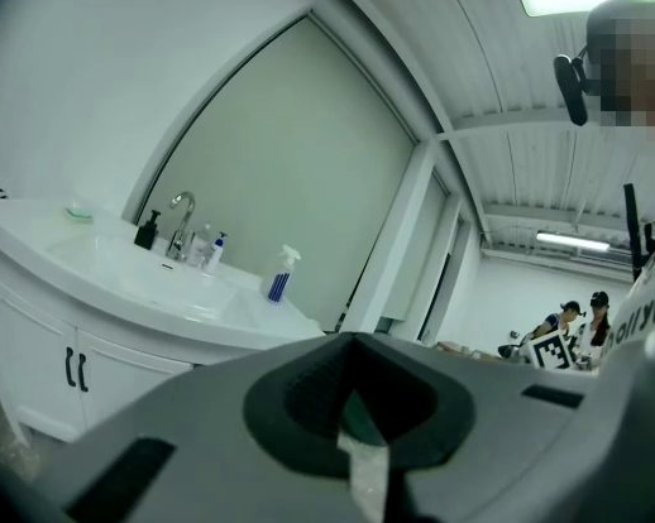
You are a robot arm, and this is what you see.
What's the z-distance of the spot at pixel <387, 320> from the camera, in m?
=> 2.319 meters
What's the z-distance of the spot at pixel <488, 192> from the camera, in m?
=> 2.142 meters
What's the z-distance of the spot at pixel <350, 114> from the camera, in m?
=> 1.178 meters
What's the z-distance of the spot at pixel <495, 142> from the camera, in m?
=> 1.361 meters
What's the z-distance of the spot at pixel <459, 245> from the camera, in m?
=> 2.691 meters
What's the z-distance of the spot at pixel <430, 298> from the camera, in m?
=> 2.106 meters
